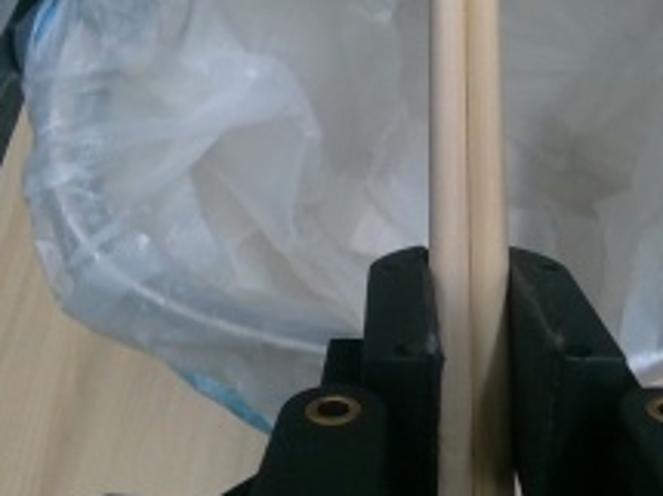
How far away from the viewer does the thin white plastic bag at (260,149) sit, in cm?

26.8 centimeters

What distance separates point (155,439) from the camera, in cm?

42.9 centimeters

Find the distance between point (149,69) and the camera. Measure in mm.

220 millimeters

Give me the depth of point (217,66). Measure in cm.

24.5 centimeters

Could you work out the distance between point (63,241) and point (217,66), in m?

0.089 meters

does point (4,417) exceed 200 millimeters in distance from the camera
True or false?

True

